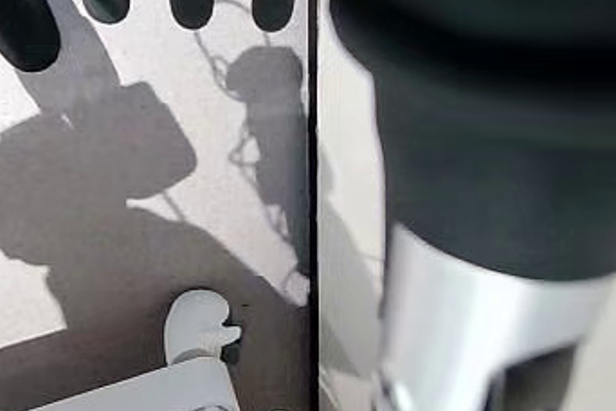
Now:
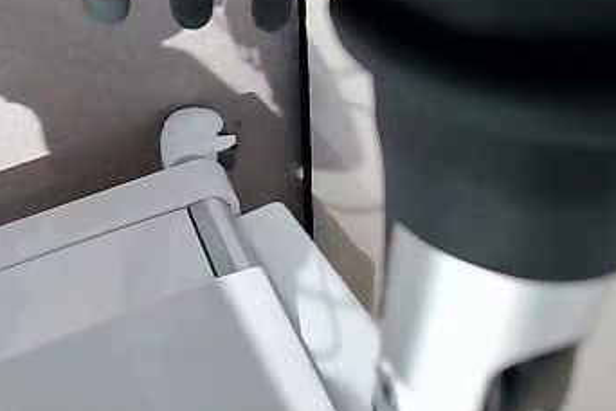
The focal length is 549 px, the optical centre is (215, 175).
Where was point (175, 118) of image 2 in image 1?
[181, 302]
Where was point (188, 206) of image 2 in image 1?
out of view
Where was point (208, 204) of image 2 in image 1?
out of view
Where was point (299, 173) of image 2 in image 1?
[307, 361]
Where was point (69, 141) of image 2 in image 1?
[74, 321]
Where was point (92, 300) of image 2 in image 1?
out of view
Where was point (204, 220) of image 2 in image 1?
out of view
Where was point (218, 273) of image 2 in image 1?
out of view
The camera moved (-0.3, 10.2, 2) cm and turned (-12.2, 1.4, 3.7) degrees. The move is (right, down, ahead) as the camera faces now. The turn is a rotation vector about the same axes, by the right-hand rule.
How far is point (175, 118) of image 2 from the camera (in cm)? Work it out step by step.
Same point in image 1: (181, 302)
Lens distortion: small
Corrected for the turn = (181, 302) rotated by (12.2, -1.4, -3.7) degrees = (173, 185)
Shift in y = 185 - 118 = 67 px
Pixels from centre = 185 - 175 = 10 px
Depth = (focal length × move down - pixels from centre × move ahead) / shift = (549 × 10.2 - 10 × 2) / 67 = (5599.8 - 20) / 67 = 5579.8 / 67 = 83.3 cm
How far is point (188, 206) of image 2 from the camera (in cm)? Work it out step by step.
Same point in image 1: out of view, so can't triangulate
Estimated depth ≈ 67.7 cm
